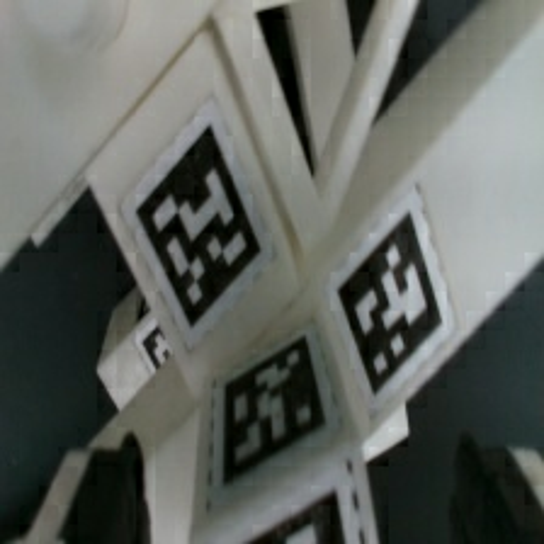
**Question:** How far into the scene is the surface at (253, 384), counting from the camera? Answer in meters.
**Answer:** 0.074 m

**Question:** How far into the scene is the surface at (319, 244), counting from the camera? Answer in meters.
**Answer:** 0.093 m

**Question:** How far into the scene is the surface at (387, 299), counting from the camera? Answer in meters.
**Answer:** 0.095 m

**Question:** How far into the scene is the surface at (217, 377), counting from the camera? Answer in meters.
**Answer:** 0.079 m

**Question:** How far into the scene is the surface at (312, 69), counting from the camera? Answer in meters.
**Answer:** 0.142 m

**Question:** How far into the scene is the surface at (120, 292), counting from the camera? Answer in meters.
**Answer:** 0.190 m

